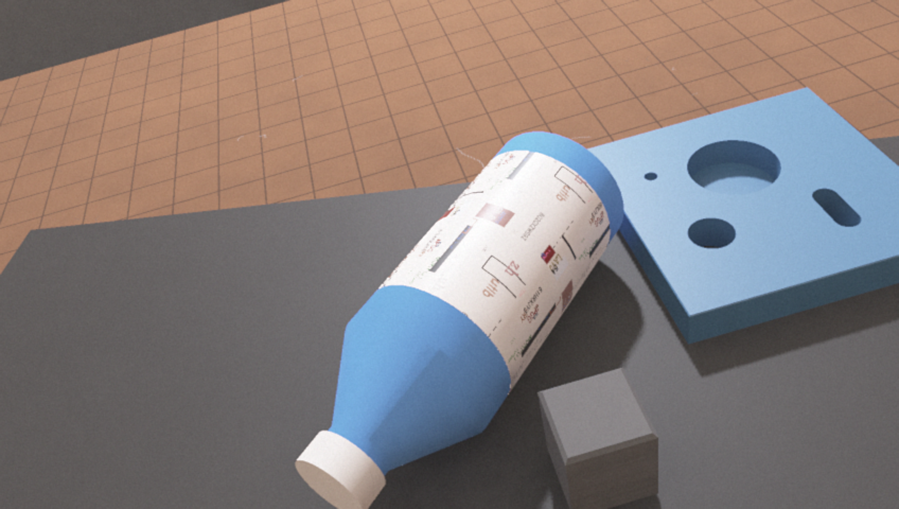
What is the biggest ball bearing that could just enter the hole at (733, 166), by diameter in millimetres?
43mm
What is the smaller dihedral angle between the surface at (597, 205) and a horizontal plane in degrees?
63°
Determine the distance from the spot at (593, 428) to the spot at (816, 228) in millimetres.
153mm
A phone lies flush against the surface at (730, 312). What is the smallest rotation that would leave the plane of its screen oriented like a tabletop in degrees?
90°
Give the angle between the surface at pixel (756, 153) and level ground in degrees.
90°
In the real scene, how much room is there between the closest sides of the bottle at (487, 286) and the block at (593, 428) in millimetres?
15mm
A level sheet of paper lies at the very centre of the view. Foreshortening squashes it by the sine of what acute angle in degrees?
42°
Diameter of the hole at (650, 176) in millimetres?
7mm
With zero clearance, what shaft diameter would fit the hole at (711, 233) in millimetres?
21mm
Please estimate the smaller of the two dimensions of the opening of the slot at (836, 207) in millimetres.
11mm
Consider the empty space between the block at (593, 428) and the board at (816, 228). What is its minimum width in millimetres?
49mm
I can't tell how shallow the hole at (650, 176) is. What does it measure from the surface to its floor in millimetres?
3mm
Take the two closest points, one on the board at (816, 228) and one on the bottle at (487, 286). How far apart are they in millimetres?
7mm
